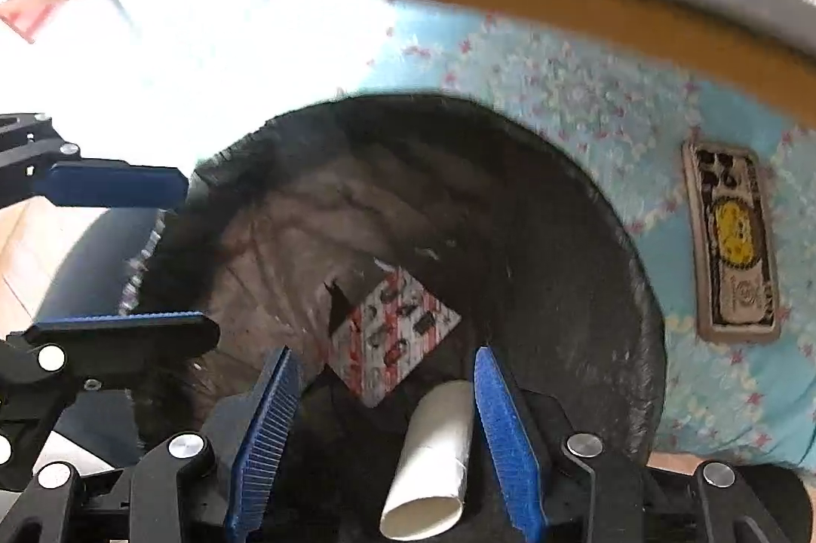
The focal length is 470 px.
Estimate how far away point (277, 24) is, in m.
0.48
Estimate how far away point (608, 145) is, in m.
0.33
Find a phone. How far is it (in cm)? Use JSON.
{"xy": [731, 252], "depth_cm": 28.0}
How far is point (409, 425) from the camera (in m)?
0.30
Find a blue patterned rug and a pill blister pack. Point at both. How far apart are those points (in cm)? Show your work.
Blue patterned rug: at (546, 87), depth ~ 35.2 cm
Pill blister pack: at (395, 332), depth ~ 32.0 cm
Offset in the image plane ~ 22.8 cm
Depth offset = 35.2 - 32.0 = 3.2 cm
Total distance = sqrt(offset in the image plane**2 + depth offset**2) = sqrt(22.8**2 + 3.2**2) = 23.0 cm
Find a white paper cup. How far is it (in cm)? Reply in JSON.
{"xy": [430, 456], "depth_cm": 24.0}
